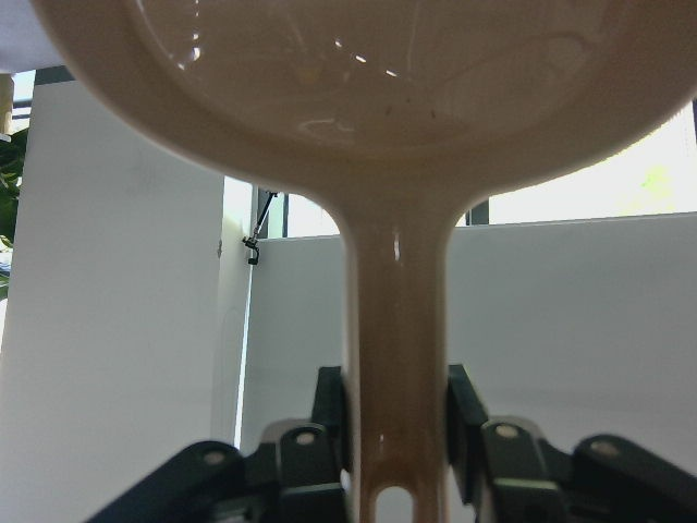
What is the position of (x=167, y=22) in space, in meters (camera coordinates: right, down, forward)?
(-0.067, -0.083, 0.178)

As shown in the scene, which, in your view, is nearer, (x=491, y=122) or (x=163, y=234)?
(x=491, y=122)

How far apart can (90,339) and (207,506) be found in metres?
1.81

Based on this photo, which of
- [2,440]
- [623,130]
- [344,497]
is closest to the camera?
[344,497]

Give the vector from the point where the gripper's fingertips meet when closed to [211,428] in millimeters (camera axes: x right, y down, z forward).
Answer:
(-447, 465, 1364)

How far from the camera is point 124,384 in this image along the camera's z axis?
5.312ft

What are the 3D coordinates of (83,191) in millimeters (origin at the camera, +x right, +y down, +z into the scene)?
(-970, -245, 1798)

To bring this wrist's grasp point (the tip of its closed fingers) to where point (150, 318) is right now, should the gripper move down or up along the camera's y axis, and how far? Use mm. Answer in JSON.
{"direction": "down", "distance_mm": 148}

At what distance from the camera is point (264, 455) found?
10.8 cm

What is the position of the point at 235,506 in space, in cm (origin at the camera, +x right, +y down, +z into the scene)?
(-2.4, 4.9, 10.1)

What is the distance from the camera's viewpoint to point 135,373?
1.61 metres

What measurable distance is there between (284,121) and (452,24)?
0.239 feet

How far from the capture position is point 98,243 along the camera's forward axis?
5.709 ft

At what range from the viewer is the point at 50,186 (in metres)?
1.85

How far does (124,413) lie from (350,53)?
1683mm

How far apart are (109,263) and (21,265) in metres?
0.39

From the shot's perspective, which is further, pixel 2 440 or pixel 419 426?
pixel 2 440

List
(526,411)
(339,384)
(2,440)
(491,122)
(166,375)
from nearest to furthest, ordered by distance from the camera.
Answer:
(339,384)
(491,122)
(526,411)
(166,375)
(2,440)

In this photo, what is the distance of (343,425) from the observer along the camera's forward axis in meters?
0.13

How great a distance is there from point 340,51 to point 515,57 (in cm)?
6.6

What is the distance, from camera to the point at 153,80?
6.72 inches

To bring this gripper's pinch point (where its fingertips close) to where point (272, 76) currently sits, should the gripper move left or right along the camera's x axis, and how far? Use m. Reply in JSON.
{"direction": "left", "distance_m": 0.043}

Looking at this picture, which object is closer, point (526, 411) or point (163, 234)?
point (526, 411)

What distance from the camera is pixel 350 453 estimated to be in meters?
0.14

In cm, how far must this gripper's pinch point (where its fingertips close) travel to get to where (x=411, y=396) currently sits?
2.1

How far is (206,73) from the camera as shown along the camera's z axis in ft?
0.61

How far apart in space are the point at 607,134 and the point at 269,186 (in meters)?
0.11
